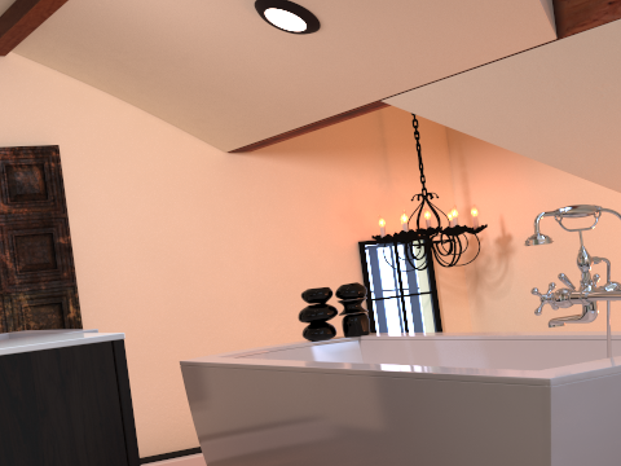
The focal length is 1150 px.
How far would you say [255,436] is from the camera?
3.64 metres

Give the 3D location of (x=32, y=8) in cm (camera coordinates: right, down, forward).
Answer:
(-105, -86, 453)

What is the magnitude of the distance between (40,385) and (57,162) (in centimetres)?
340

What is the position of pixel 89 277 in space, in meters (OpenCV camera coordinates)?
(-1.01, 0.21, 5.43)

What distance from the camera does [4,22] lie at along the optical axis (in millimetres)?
4909

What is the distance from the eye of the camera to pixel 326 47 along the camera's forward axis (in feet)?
13.8

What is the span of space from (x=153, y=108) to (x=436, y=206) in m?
1.71

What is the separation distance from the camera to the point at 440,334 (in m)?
3.95

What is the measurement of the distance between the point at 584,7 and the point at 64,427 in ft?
6.86

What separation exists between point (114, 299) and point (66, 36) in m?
1.25

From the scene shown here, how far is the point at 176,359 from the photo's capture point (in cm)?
559

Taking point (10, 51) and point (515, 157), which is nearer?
point (10, 51)

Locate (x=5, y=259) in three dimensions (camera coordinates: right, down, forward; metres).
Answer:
(-1.34, 0.12, 5.21)

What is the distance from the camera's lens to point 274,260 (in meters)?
5.87

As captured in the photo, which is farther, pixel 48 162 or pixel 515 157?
pixel 515 157

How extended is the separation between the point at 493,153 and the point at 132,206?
6.25 feet

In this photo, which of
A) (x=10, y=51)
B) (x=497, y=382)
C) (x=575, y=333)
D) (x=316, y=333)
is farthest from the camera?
(x=10, y=51)

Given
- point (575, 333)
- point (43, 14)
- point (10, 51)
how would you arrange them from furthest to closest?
point (10, 51) > point (43, 14) > point (575, 333)

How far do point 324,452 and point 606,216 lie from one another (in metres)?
2.58

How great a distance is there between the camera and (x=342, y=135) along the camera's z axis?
612 centimetres

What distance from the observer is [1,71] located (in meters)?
5.35

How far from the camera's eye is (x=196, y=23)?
173 inches

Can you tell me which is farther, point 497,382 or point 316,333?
point 316,333
